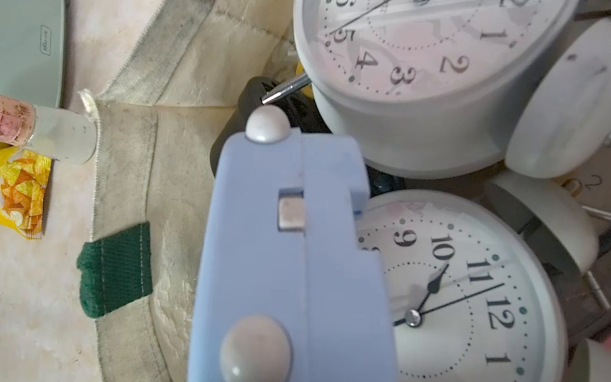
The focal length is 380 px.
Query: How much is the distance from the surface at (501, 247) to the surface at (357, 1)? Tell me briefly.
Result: About 10.5 cm.
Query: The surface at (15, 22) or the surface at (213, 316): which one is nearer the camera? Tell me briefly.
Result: The nearer one is the surface at (213, 316).
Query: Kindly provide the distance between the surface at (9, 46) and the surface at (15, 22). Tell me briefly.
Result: Around 3.4 cm.
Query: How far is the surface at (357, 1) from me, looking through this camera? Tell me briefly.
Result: Estimated at 15.4 cm.
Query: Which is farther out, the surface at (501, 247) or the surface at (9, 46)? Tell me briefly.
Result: It's the surface at (9, 46).
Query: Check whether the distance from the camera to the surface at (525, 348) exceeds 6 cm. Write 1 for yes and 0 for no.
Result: 1
